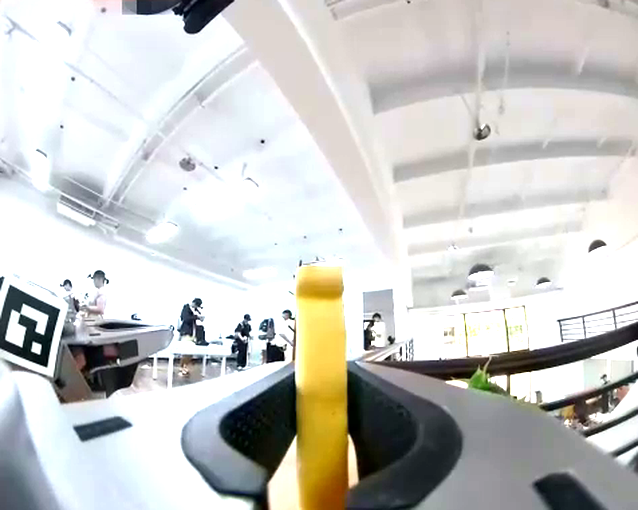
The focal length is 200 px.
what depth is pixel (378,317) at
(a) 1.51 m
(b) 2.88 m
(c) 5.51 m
c

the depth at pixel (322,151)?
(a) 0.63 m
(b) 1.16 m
b

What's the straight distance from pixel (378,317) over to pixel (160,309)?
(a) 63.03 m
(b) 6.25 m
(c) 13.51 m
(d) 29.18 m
b

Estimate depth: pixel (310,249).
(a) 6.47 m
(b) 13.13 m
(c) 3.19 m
a

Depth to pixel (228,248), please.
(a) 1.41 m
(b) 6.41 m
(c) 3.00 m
b

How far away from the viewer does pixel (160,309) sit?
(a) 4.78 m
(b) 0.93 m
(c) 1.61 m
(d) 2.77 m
a

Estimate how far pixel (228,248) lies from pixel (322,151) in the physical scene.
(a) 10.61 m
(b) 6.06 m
b

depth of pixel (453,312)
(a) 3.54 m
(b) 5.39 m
b

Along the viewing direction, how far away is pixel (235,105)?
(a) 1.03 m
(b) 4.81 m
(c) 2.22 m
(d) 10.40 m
c

